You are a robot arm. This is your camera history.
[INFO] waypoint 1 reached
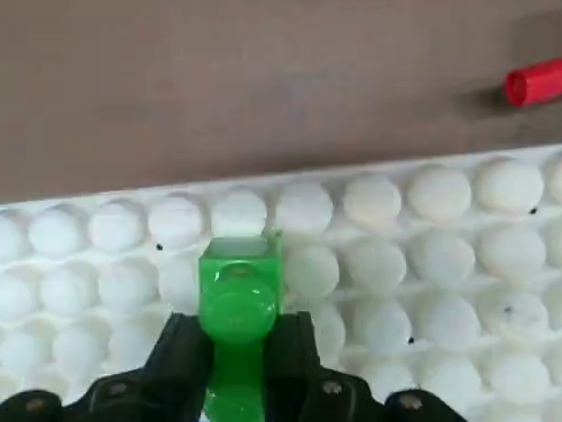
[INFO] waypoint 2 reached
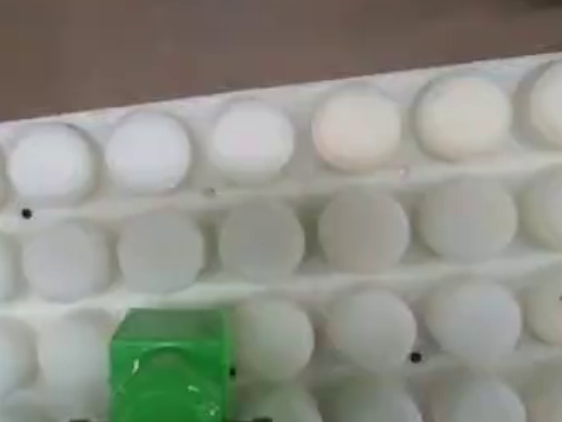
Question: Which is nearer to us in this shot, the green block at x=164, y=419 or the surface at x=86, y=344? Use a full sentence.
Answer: The green block at x=164, y=419 and the surface at x=86, y=344 differ in depth, and the closer of them is the green block at x=164, y=419.

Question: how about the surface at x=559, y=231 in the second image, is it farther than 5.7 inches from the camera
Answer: Yes.

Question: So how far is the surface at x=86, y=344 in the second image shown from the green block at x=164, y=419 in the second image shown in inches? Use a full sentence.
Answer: A straight line from the surface at x=86, y=344 in the second image shown to the green block at x=164, y=419 in the second image shown would be 3.4 inches long.

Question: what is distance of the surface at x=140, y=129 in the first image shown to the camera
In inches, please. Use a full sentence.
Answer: The camera's distance to the surface at x=140, y=129 in the first image shown comes out to 9.6 inches.

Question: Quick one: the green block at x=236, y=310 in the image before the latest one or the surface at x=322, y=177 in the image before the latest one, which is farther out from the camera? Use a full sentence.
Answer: Checking the surface at x=322, y=177 in the image before the latest one against the green block at x=236, y=310 in the image before the latest one, the farther from the camera turns out to be the surface at x=322, y=177 in the image before the latest one.

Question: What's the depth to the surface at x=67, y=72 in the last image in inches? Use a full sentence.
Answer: The camera sees the surface at x=67, y=72 in the last image at a depth of 9.0 inches.

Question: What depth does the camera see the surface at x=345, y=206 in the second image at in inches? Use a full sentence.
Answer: The camera's distance to the surface at x=345, y=206 in the second image comes out to 7.9 inches.

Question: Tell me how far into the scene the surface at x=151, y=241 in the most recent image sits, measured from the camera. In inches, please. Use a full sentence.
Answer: The camera is separated from the surface at x=151, y=241 in the most recent image by 7.8 inches.

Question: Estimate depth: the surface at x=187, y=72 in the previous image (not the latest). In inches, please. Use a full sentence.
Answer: As far as I can tell, the surface at x=187, y=72 in the previous image (not the latest) is 9.3 inches from the camera.

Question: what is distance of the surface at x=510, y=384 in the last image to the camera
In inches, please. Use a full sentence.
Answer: The surface at x=510, y=384 in the last image lies at roughly 8.3 inches from the camera.

